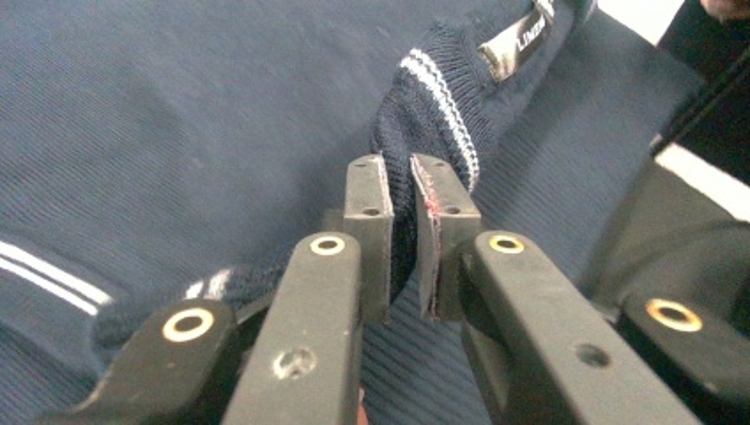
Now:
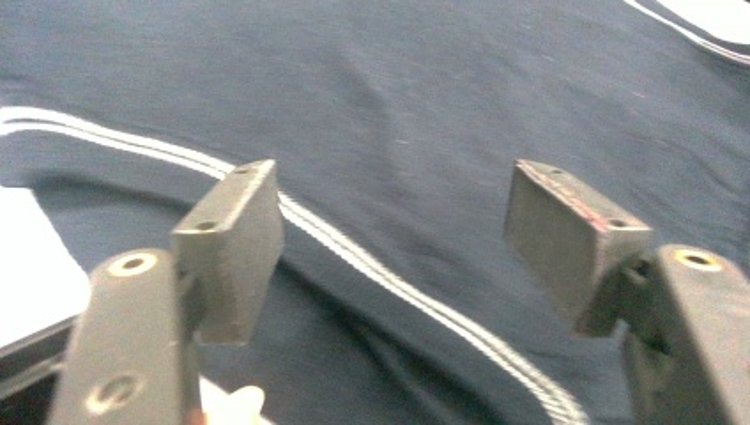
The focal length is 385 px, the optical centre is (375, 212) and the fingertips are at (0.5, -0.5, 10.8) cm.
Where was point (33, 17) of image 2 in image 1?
out of view
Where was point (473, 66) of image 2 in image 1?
[295, 55]
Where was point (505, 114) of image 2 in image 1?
[324, 106]
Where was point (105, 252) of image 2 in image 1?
out of view
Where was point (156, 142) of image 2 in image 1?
out of view
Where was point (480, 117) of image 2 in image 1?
[295, 115]
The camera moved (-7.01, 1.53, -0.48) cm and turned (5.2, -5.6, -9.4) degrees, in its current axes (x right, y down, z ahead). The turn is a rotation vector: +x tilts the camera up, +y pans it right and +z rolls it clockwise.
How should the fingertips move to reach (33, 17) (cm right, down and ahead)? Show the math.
Match in image 1: out of view, so can't triangulate
Depth ≈ 18.6 cm
Right of the camera = (x − centre x) × depth ÷ focal length = (33 − 375) × 18.6 ÷ 385 = -16.5 cm
Down from the camera = (y − centre y) × depth ÷ focal length = (17 − 212) × 18.6 ÷ 385 = -9.4 cm
From the fingertips = (right, down, depth) − fingertips = (-16.5, -9.4, 18.6) − (0.5, -0.5, 10.8) = (-17.0, -8.9, 7.8) cm
Would the fingertips close on that exact spot? no
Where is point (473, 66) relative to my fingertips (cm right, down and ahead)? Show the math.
Match in image 1: (295, 55)
Lens distortion: small
Corrected for the turn = (295, 55) rotated by (-5.2, 5.6, 9.4) degrees = (358, 89)
Parallax in x = 358 − 473 = -115 px
Pixels from centre = 358 − 375 = -17 px
Depth = (focal length × move right − pixels from centre × move ahead) ÷ parallax = (385 × (-7.01) − (-17) × (-0.48)) ÷ (-115) = (-2698.85 − 8.16) ÷ (-115) = -2707.01 ÷ (-115) = 23.5 cm
Right of the camera = (x − centre x) × depth ÷ focal length = (473 − 375) × 23.5 ÷ 385 = 6.0 cm
Down from the camera = (y − centre y) × depth ÷ focal length = (66 − 212) × 23.5 ÷ 385 = -8.9 cm
From the fingertips = (right, down, depth) − fingertips = (6.0, -8.9, 23.5) − (0.5, -0.5, 10.8) = (5.5, -8.4, 12.7) cm
Would the fingertips close on that exact spot? no
